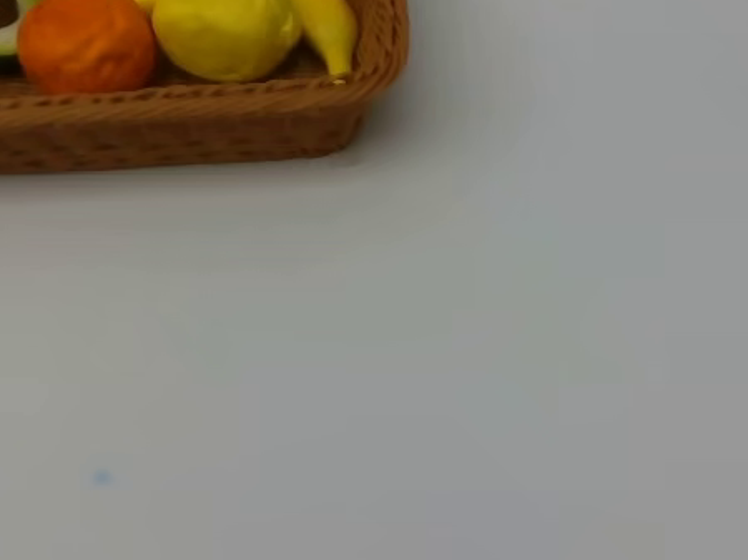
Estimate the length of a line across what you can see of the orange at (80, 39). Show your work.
Physical size ≈ 7.2 cm
Edge pixels: (18, 41), (153, 37)
Size in pixels = sqrt((153 - 18)^2 + (41 - 37)^2) = 135 px
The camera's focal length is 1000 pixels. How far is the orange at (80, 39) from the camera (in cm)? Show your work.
Distance = focal length * physical size / size in pixels = 1000 * 7.2 / 135 = 53.3 cm
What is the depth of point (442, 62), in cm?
60.6
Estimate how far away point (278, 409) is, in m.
0.445
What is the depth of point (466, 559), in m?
0.391
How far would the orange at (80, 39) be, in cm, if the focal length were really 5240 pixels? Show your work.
Distance = focal length * physical size / size in pixels = 5240 * 7.2 / 135 = 279.5 cm
